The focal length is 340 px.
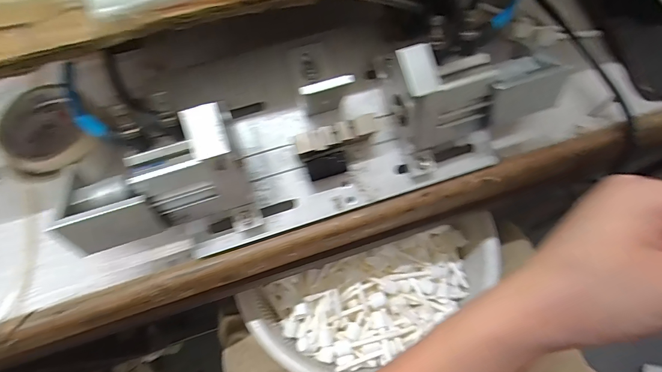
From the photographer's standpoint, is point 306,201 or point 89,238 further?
point 306,201

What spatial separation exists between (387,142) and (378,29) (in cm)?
10.7

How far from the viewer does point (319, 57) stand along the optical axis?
0.304 meters

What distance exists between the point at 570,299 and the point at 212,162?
0.210m

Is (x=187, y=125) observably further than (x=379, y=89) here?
No

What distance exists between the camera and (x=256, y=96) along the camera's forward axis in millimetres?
303

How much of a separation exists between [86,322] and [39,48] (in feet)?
0.744

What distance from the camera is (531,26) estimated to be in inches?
14.62

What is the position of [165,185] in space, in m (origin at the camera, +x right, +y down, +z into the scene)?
(-0.115, -0.001, 0.236)

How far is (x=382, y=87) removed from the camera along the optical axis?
307 mm

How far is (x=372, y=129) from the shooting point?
0.906 feet

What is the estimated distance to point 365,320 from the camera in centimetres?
46.2

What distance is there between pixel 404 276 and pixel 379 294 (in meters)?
0.045

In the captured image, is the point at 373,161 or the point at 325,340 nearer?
the point at 373,161

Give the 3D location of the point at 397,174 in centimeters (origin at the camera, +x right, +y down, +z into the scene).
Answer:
(6.0, -1.1, 30.7)

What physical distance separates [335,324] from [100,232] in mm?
311

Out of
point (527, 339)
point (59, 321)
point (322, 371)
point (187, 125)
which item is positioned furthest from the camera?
point (322, 371)

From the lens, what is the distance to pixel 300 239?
29.9cm

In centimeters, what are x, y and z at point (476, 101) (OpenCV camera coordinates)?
(11.2, -6.5, 26.2)

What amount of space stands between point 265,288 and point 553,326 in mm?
396

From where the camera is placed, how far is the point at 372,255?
1.446 feet

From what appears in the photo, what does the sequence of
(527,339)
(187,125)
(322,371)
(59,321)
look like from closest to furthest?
(527,339) < (187,125) < (59,321) < (322,371)

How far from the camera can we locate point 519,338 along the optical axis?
0.155m
